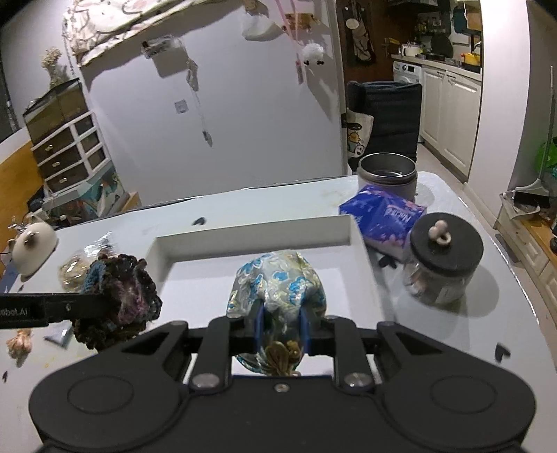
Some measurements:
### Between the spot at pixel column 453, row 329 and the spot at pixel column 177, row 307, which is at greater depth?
The spot at pixel column 177, row 307.

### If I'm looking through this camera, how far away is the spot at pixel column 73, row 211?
35.5 in.

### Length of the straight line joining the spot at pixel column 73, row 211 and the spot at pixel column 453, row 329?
54.2 in.

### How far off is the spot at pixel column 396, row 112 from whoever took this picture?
40.1 in.

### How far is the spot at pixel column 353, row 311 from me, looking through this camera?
11.9 in.

